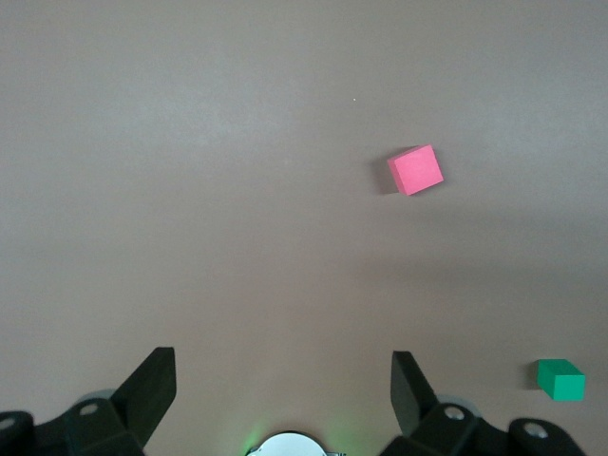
the green cube observed depth (inches):
24.6
the point at (154, 69) depth (from camera) (inches):
23.8
red cube pixel:
(415, 170)
